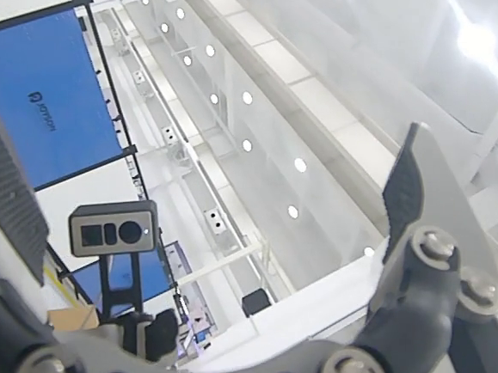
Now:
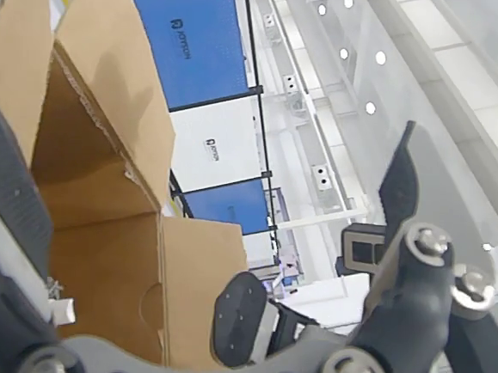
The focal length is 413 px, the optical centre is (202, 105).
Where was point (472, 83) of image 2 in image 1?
[324, 109]
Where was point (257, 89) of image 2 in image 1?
[131, 149]
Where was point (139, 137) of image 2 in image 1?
out of view
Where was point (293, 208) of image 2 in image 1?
[194, 258]
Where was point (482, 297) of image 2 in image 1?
on the gripper
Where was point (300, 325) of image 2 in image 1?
out of view
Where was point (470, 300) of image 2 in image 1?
on the gripper
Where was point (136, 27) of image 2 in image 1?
out of view
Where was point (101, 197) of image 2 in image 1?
out of view
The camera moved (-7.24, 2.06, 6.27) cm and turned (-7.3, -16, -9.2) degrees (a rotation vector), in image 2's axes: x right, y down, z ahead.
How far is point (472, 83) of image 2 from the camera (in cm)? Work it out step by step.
Match in image 1: (324, 109)
Lens distortion: small
With the camera's turn undone = (324, 109) rotated by (7.3, 16, 9.2) degrees = (467, 85)
Parallax in x = 467 - 472 = -5 px, too small to triangulate
Estimated depth ~ 529.4 cm
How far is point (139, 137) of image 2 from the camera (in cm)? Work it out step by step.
Match in image 1: out of view, so can't triangulate
Estimated depth ~ 44.9 cm
